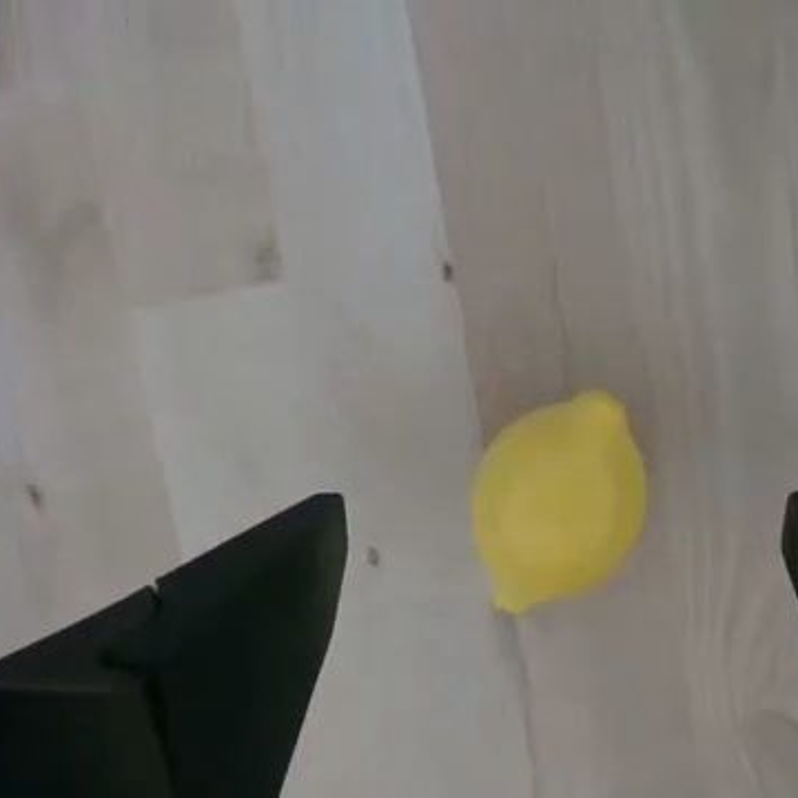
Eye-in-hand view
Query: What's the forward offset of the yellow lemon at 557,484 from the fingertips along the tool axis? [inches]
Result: Around 2.1 inches to go.
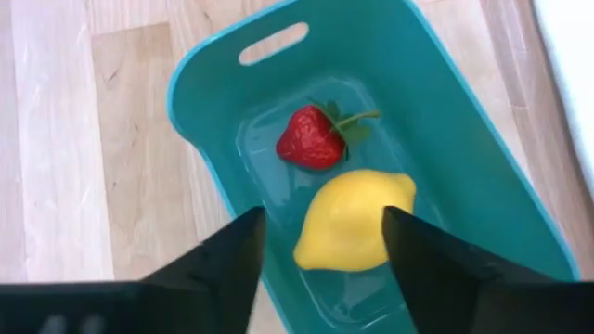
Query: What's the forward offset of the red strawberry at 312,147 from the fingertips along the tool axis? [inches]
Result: Around 1.4 inches to go.
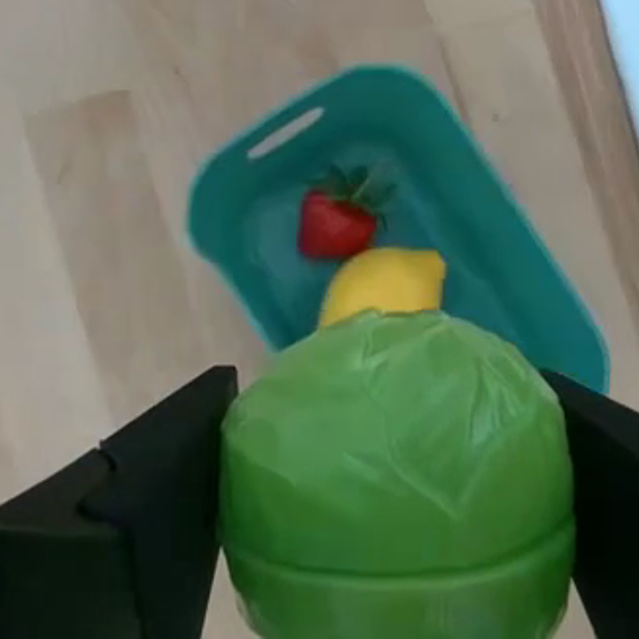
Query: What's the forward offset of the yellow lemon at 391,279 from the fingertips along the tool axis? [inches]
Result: Around 5.1 inches to go.
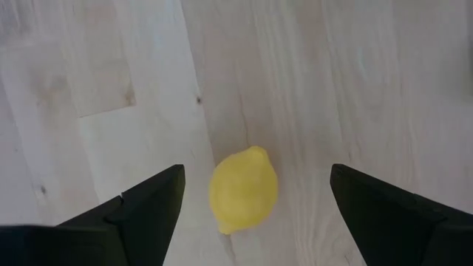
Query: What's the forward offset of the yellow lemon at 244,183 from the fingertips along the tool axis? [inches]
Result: Around 0.9 inches to go.
